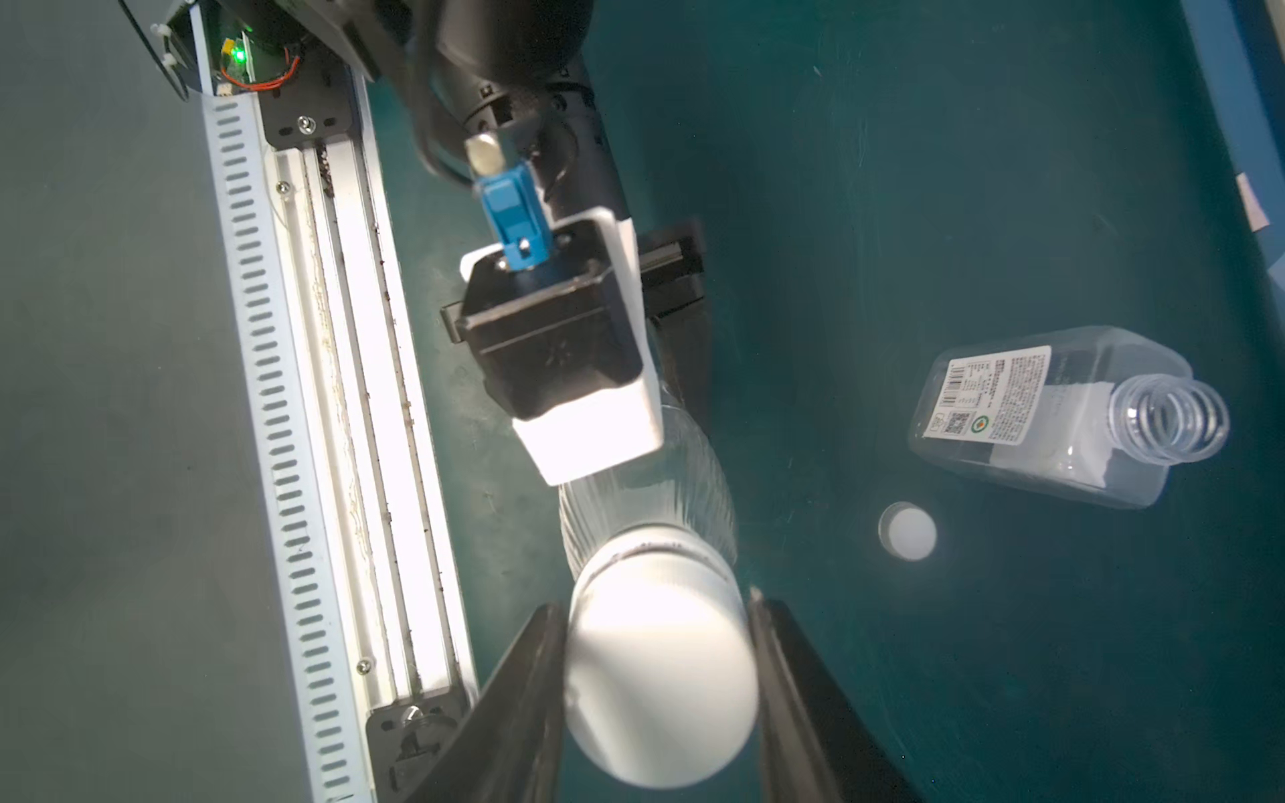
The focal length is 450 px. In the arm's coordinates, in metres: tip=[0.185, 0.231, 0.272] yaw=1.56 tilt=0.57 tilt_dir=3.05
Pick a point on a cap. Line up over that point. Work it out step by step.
Cap: at (660, 685)
Where the gripper would land: (667, 636)
Gap right in the picture ≈ -0.002 m
Gap up in the picture ≈ -0.004 m
Picture right, in the arm's axes = (cos(yaw), sin(yaw)) = (cos(1.56), sin(1.56)) = (0.011, 1.000)
Picture up, in the arm's axes = (-sin(yaw), cos(yaw)) = (-1.000, 0.011)
Move = gap right × picture right + gap up × picture up = -0.002 × (0.011, 1.000) + (-0.004) × (-1.000, 0.011) = (0.004, -0.002) m
Goal = tip + move = (0.185, 0.231) + (0.004, -0.002) = (0.189, 0.229) m
Distance to move = √(0.004² + (-0.002)²) = 0.004 m
Lined up already (within 0.02 m)? 0.004 < 0.02, so yes
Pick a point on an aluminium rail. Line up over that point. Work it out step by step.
Aluminium rail: at (333, 389)
Where the gripper would land: (667, 636)
Gap right in the picture ≈ -0.240 m
Gap up in the picture ≈ 0.066 m
Picture right, in the arm's axes = (cos(yaw), sin(yaw)) = (cos(1.56), sin(1.56)) = (0.011, 1.000)
Picture up, in the arm's axes = (-sin(yaw), cos(yaw)) = (-1.000, 0.011)
Move = gap right × picture right + gap up × picture up = -0.240 × (0.011, 1.000) + 0.066 × (-1.000, 0.011) = (-0.069, -0.239) m
Goal = tip + move = (0.185, 0.231) + (-0.069, -0.239) = (0.116, -0.008) m
Distance to move = √((-0.069)² + (-0.239)²) = 0.249 m
Lined up already (within 0.02 m)? 0.249 ≥ 0.02, so no
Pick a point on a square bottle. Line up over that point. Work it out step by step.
Square bottle: at (1043, 418)
Where the gripper would land: (667, 636)
Gap right in the picture ≈ 0.226 m
Gap up in the picture ≈ 0.047 m
Picture right, in the arm's axes = (cos(yaw), sin(yaw)) = (cos(1.56), sin(1.56)) = (0.011, 1.000)
Picture up, in the arm's axes = (-sin(yaw), cos(yaw)) = (-1.000, 0.011)
Move = gap right × picture right + gap up × picture up = 0.226 × (0.011, 1.000) + 0.047 × (-1.000, 0.011) = (-0.045, 0.227) m
Goal = tip + move = (0.185, 0.231) + (-0.045, 0.227) = (0.140, 0.458) m
Distance to move = √((-0.045)² + 0.227²) = 0.231 m
Lined up already (within 0.02 m)? 0.231 ≥ 0.02, so no
